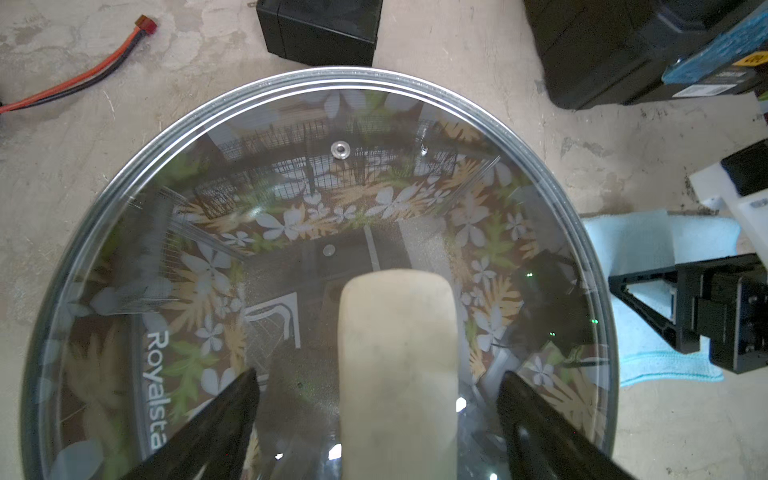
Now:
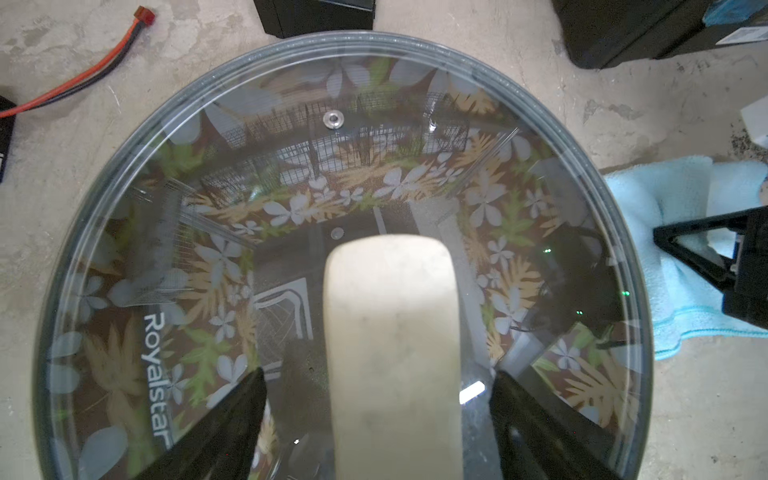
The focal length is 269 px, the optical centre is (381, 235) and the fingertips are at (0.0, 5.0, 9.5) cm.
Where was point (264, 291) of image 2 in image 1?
[255, 304]
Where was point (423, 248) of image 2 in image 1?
[429, 284]
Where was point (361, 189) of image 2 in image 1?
[354, 207]
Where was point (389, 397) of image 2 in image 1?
[396, 418]
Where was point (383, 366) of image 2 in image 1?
[391, 390]
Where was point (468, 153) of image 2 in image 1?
[455, 177]
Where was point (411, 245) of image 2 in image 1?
[419, 281]
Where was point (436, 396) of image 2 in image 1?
[436, 415]
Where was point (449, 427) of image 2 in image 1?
[445, 445]
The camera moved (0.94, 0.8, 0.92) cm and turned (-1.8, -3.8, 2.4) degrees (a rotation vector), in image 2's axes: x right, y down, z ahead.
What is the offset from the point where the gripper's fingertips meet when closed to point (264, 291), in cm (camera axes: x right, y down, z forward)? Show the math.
In image 1: (255, 304)
Lens distortion: small
Corrected for the turn = (255, 304) rotated by (1.8, 3.8, -2.4) degrees = (280, 298)
Shift in x = 280 - 264 = 16 px
Pixels from centre = 280 - 381 = -101 px
Depth = (focal length × move right - pixels from centre × move ahead) / shift = (269 × 0.94 - (-101) × 0.92) / 16 = (252.86 - (-92.92)) / 16 = 345.78 / 16 = 21.6 cm
Right of the camera ≈ -9.4 cm
Down from the camera ≈ 4.2 cm
From the fingertips = (right, down, depth) - fingertips = (-9.4, 4.2, 21.6) - (0.0, 5.0, 9.5) = (-9.4, -0.8, 12.1) cm
If I closed now, would that point be between the fingertips? no
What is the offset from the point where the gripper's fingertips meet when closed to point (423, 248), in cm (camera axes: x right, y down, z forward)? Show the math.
In image 1: (429, 284)
Lens distortion: small, but non-square pixels can throw off triangulation
Depth ≈ 8.1 cm
Right of the camera = (x - centre x) × depth / focal length = (423 - 381) × 8.1 / 269 = 1.3 cm
Down from the camera = (y - centre y) × depth / focal length = (248 - 235) × 8.1 / 269 = 0.4 cm
From the fingertips = (right, down, depth) - fingertips = (1.3, 0.4, 8.1) - (0.0, 5.0, 9.5) = (1.3, -4.6, -1.4) cm
If I closed now, would that point be between the fingertips? no
